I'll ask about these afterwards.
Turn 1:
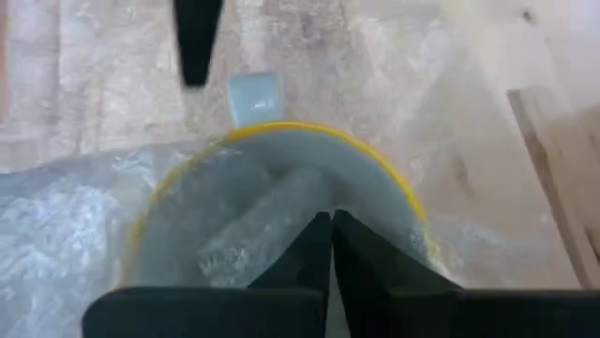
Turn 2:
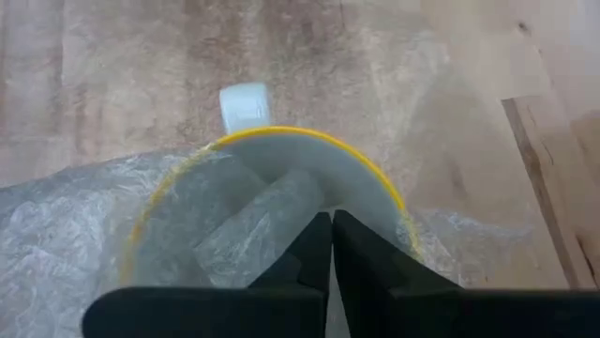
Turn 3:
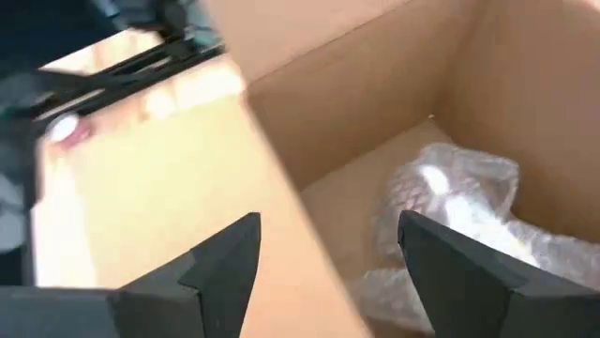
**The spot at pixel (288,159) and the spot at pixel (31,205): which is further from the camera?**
the spot at pixel (31,205)

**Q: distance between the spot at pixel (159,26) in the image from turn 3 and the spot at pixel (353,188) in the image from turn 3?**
42.6 cm

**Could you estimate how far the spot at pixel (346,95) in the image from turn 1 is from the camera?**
21.4 cm

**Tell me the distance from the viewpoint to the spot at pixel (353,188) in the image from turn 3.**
47.4 cm

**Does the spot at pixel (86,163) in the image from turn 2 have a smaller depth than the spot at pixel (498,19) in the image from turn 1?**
yes

